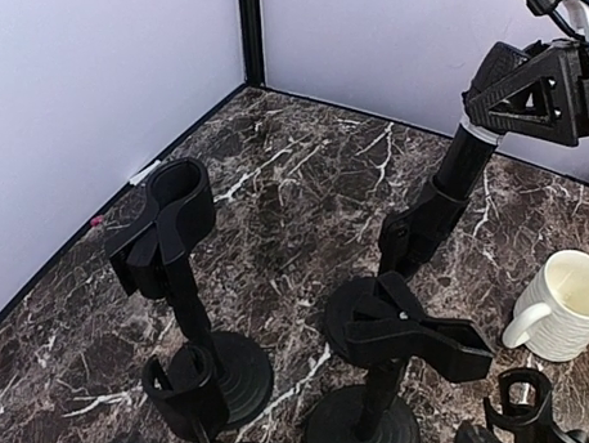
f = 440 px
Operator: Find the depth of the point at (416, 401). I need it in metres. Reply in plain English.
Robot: The estimated depth of the point at (416, 401) from the camera is 0.405 metres.
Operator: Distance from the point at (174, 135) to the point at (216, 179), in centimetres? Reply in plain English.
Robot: The 3D distance between the point at (216, 179) and the point at (174, 135) comes to 16.1 centimetres.
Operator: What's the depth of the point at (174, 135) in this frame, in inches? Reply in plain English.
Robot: The camera sees the point at (174, 135) at a depth of 29.2 inches.
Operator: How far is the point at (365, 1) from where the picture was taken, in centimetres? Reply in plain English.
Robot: The point at (365, 1) is at a depth of 68.7 centimetres.
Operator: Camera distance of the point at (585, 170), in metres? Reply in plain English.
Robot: From the viewpoint of this photo, the point at (585, 170) is 0.673 metres away.
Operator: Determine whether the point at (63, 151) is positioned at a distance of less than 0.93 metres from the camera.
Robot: Yes.
